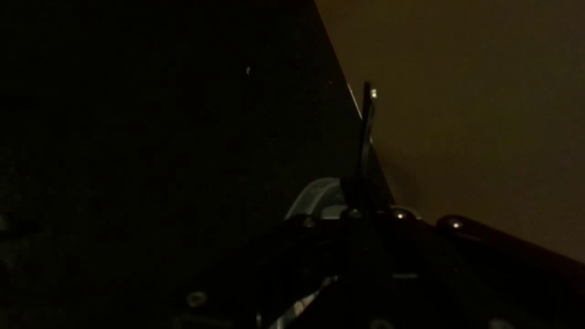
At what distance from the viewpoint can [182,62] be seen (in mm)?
300

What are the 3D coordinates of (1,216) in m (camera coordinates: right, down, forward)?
(-0.149, 0.026, 0.170)

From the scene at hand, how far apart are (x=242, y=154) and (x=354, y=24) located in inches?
12.88

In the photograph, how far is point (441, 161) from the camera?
43.6 centimetres

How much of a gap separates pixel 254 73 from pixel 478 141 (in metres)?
0.280

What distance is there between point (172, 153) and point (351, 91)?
0.336 m

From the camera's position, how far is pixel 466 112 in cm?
41.6

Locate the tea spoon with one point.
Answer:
(367, 124)

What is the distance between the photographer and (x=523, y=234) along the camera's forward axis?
378 millimetres

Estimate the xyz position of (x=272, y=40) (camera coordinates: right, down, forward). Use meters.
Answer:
(-0.028, -0.157, 0.421)

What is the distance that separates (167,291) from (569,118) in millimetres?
418

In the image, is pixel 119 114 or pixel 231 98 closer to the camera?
pixel 119 114

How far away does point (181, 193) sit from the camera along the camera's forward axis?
0.246 meters

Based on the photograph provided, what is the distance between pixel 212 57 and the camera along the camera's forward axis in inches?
13.04

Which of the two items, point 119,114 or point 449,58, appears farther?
point 449,58

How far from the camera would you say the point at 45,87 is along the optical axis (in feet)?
0.689

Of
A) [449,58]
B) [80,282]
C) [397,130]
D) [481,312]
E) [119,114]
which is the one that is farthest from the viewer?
[397,130]

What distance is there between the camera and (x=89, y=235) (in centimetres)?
19.4
